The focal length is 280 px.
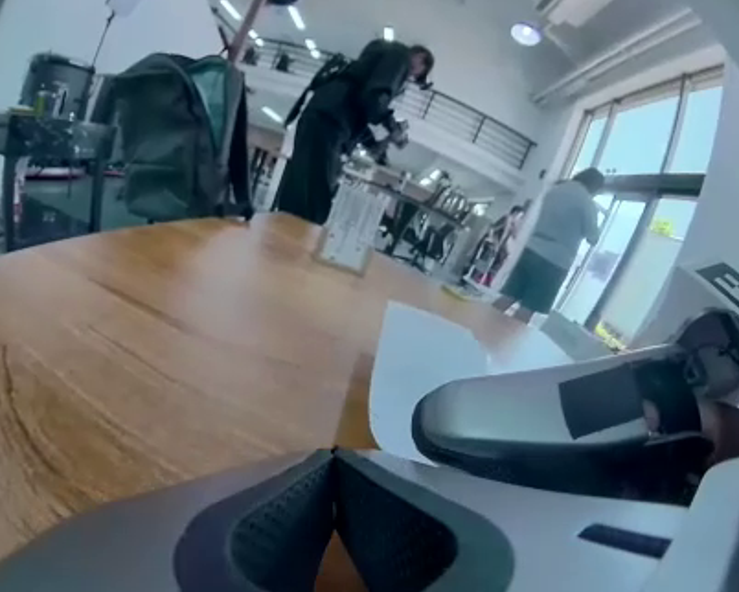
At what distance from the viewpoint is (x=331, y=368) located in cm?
21.3

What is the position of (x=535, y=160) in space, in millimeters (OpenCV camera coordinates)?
(3552, -2838, 5309)

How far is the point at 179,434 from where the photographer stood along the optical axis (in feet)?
0.338

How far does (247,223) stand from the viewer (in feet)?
1.685

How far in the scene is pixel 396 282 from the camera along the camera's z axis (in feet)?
1.942

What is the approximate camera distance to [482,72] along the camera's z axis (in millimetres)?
4940

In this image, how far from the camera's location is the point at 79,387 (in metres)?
0.090

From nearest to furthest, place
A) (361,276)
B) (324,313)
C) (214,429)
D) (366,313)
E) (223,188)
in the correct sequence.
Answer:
(214,429) < (324,313) < (366,313) < (361,276) < (223,188)

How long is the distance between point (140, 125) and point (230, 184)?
27.8cm

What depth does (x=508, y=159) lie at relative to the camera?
18.523 feet

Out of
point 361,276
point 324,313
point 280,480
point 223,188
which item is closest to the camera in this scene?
point 280,480

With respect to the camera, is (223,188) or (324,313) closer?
(324,313)

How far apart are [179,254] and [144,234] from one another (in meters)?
0.070

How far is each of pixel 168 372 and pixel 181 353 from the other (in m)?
0.019

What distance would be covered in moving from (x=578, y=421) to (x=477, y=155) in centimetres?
678.8

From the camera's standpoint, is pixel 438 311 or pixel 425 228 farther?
pixel 425 228

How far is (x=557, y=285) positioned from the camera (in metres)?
1.747

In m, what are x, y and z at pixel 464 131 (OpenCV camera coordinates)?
(2.087, -3.504, 5.507)

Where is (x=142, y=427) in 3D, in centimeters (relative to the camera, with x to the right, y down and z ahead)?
(-10.3, 6.1, 9.5)

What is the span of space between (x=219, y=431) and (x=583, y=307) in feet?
14.677

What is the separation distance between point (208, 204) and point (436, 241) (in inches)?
118.46

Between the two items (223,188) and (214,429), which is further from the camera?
(223,188)

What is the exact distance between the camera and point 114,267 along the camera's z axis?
0.625 feet
